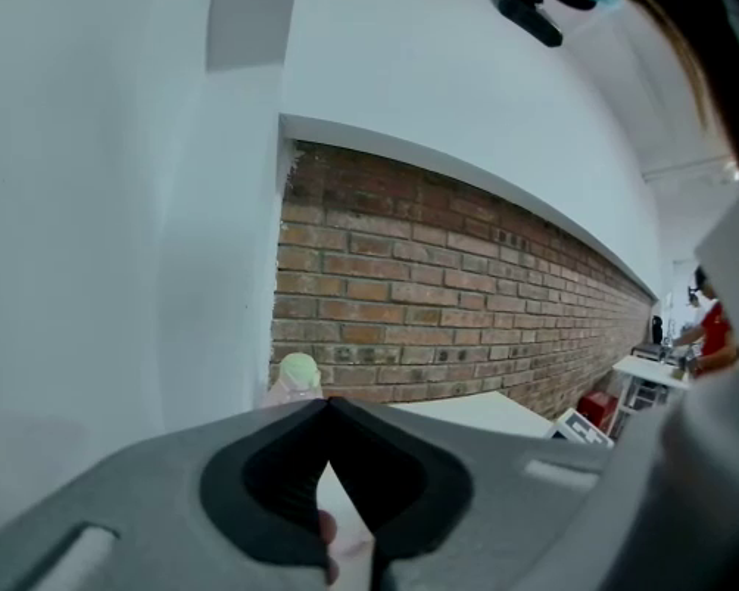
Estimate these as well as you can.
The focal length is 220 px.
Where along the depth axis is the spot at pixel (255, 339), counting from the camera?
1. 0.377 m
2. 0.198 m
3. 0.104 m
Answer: 1. 0.377 m
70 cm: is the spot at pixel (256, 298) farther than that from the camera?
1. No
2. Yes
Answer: 1. No
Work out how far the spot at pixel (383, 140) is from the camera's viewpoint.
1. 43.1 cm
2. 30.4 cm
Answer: 1. 43.1 cm
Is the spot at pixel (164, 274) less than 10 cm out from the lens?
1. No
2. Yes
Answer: 1. No
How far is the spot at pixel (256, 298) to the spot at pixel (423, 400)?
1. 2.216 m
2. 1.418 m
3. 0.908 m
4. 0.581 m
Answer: 4. 0.581 m
